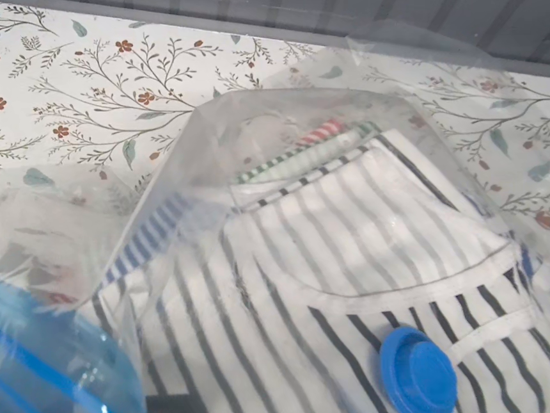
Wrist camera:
The blue valve cap at (417, 380) has a depth from the camera of 26.4 cm.
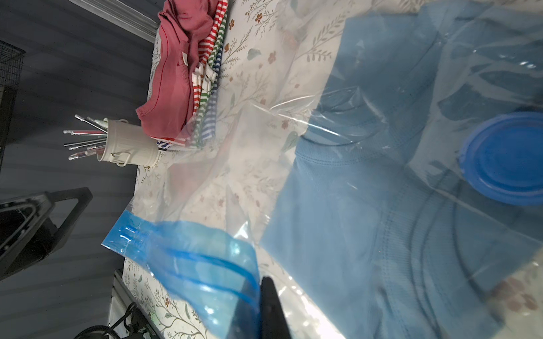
Pixel (144, 144) has a depth from the camera of 50.4 cm.
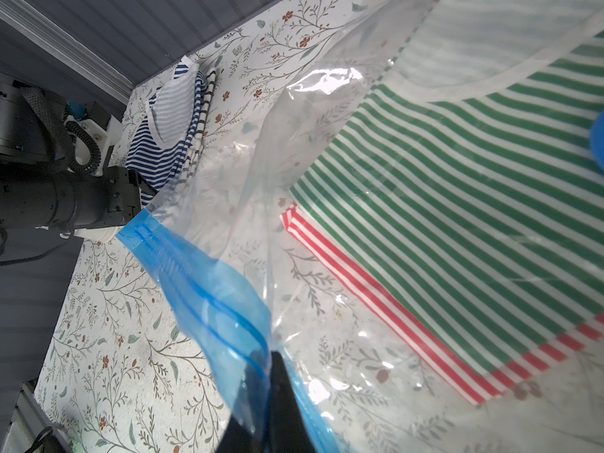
Pixel (513, 282) has a depth from the camera of 17.5 cm.
